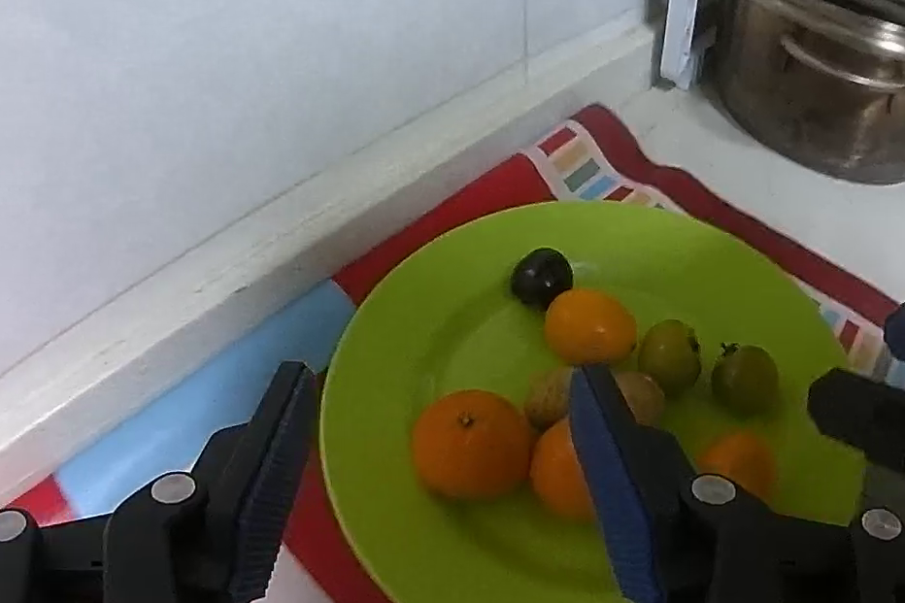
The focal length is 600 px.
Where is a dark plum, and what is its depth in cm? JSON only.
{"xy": [540, 277], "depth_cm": 25.4}
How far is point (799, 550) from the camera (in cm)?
6.5
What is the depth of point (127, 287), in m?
0.217
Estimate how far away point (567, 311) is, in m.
0.232
